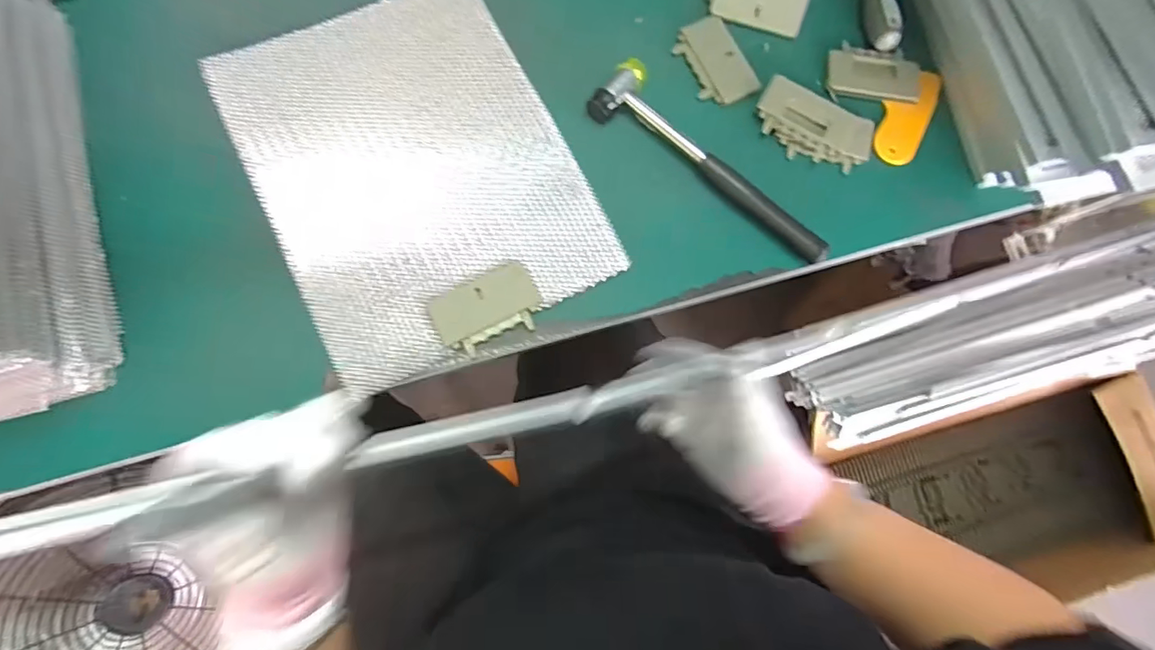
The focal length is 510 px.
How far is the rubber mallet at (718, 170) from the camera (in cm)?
44.9
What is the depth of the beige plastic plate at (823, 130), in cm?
46.1
